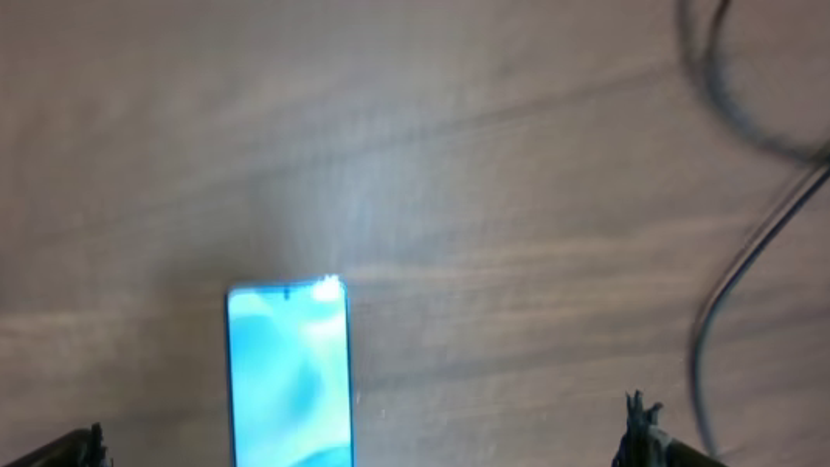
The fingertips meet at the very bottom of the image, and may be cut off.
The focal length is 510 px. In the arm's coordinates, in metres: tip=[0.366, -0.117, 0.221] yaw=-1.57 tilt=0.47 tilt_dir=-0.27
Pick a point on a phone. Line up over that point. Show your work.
Phone: at (287, 318)
Where the gripper would land: (299, 335)
Gap right in the image ≈ -0.008 m
Gap up in the image ≈ 0.010 m
Image right, in the arm's axes = (cos(yaw), sin(yaw)) = (cos(-1.57), sin(-1.57)) = (0.001, -1.000)
Image up, in the arm's axes = (-sin(yaw), cos(yaw)) = (1.000, 0.001)
Move = gap right × image right + gap up × image up = -0.008 × (0.001, -1.000) + 0.010 × (1.000, 0.001) = (0.010, 0.008) m
Goal = tip + move = (0.366, -0.117) + (0.010, 0.008) = (0.376, -0.109) m
Distance to move = √(0.010² + 0.008²) = 0.013 m
Lined up before moving (within 0.02 m)? 0.013 < 0.02, so yes
